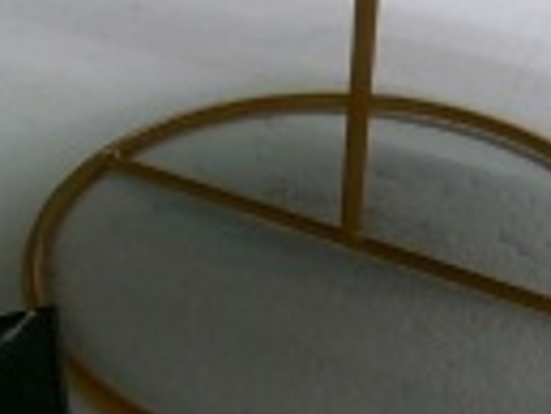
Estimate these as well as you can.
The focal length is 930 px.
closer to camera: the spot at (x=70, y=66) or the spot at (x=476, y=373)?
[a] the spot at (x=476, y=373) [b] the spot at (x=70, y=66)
a
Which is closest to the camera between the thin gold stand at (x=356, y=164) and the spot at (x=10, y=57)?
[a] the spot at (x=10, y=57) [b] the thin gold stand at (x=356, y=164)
b
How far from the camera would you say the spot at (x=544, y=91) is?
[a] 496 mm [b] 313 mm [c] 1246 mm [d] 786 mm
b
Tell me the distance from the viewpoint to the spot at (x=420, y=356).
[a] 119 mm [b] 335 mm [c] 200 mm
c
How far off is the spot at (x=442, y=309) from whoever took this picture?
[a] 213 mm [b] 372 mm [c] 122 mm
a
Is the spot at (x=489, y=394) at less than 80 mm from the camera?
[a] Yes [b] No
b
